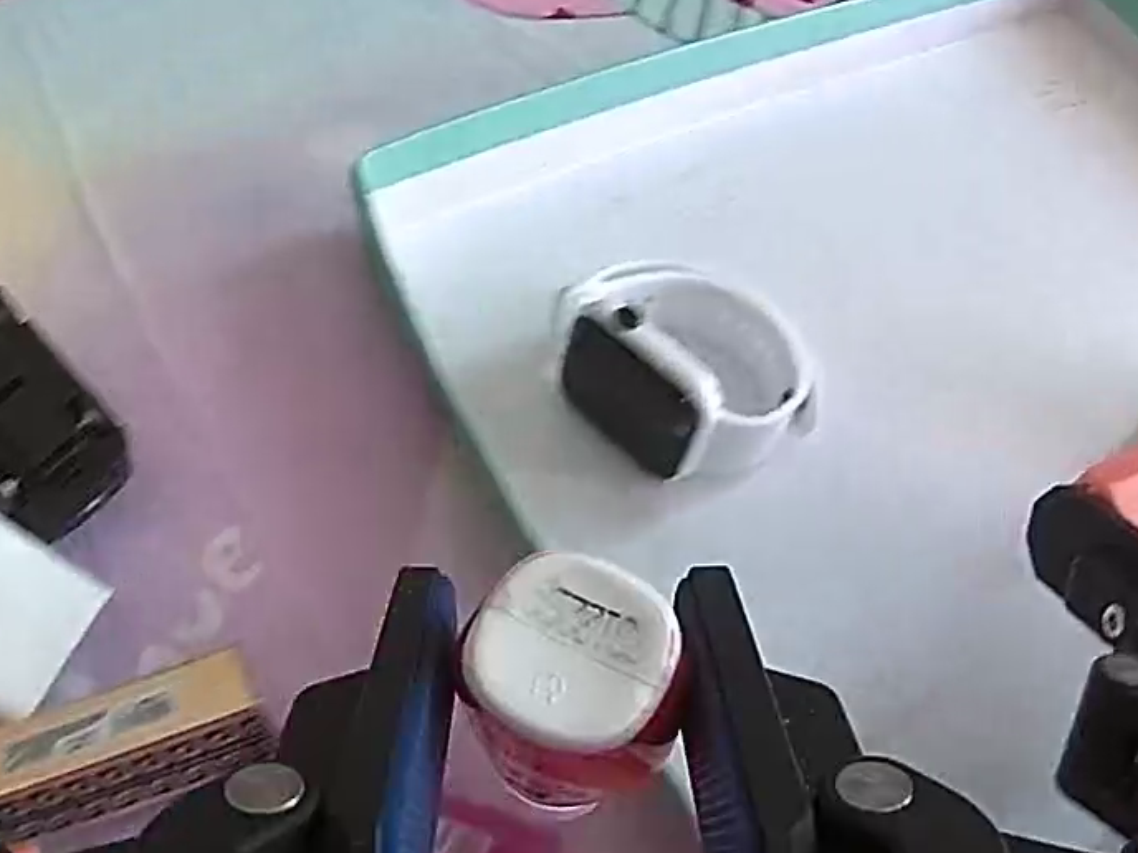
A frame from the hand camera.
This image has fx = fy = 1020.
Question: Would the red tube make it through a 0.43 in-wide passage? Yes or no?
Answer: No.

